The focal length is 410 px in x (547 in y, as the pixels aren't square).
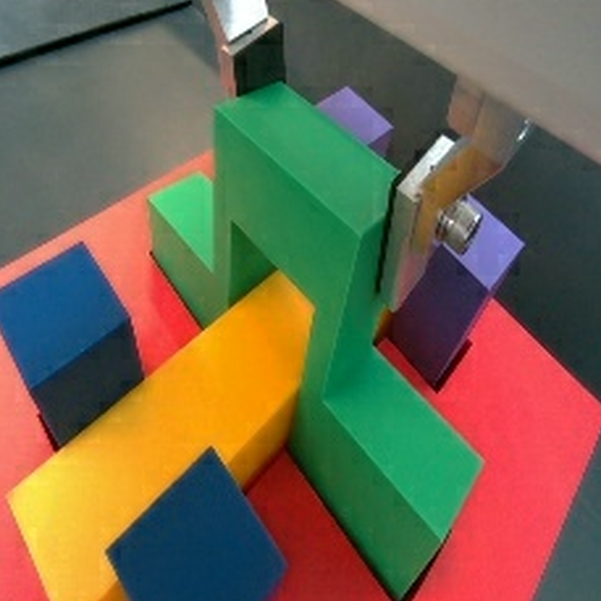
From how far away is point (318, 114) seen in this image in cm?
13.4

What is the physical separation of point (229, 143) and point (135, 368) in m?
0.066

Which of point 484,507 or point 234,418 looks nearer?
point 234,418

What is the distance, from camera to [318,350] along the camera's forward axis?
12.8 centimetres

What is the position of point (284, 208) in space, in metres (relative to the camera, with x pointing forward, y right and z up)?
(0.117, -0.004, 0.020)

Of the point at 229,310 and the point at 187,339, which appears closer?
the point at 229,310

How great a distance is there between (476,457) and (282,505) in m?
0.072

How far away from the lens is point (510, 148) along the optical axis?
87mm

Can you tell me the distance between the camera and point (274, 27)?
132 mm

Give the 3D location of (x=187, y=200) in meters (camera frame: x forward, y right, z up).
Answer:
(0.184, -0.051, 0.034)

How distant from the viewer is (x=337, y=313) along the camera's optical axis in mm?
116

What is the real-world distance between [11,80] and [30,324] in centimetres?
30.3

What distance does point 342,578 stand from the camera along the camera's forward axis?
0.149m

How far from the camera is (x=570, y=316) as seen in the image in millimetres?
267

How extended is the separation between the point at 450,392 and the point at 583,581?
0.376 feet

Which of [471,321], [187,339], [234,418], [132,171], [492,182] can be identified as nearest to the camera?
[234,418]

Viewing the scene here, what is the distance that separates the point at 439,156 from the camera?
0.103 metres

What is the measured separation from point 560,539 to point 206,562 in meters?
0.216

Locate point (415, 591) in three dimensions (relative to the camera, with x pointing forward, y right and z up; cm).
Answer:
(15.3, 4.3, -8.2)

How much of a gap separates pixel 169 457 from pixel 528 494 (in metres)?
0.149

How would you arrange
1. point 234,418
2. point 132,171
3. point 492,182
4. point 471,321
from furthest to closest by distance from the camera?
point 132,171, point 492,182, point 471,321, point 234,418

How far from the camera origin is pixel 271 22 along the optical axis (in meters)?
0.132

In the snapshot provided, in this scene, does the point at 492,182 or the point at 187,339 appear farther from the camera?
the point at 492,182
